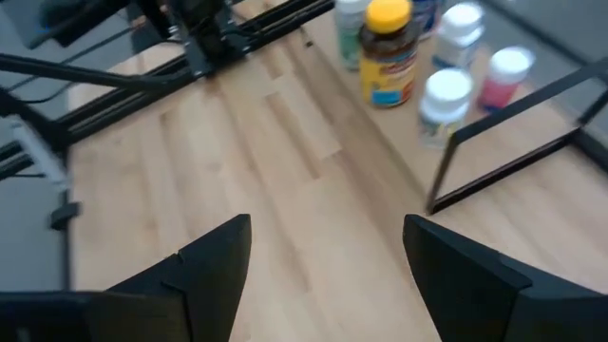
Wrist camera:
Query: To switch this shot from landscape to portrait, suppose you rotate it a quarter turn to the right, clockwise. Would the yellow lid then sit above or below the white cap at (511, 61)?
Result: above
Query: Suppose a light puff of air blows the white cap at (511, 61) slightly toward the camera's right. Do the white cap at (511, 61) and the yellow lid end up further apart or closer together?
Result: further apart
